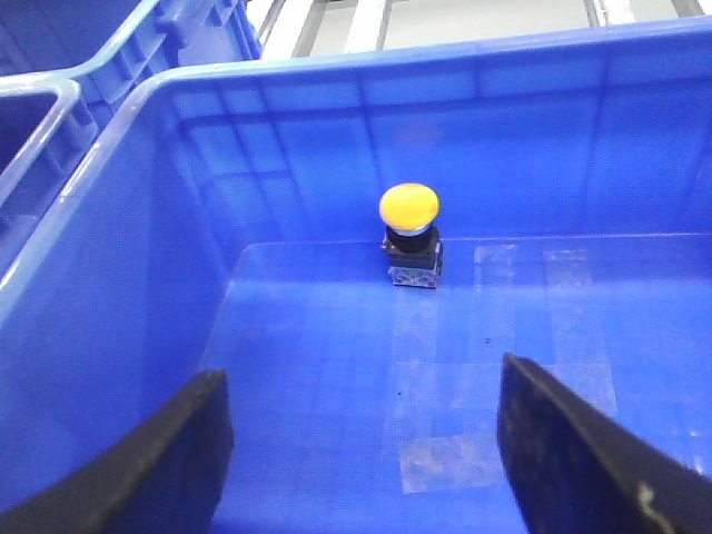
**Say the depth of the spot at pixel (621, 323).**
approximately 36.1 centimetres

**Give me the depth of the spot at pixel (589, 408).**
approximately 9.1 centimetres

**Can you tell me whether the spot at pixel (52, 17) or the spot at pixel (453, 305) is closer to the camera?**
the spot at pixel (453, 305)

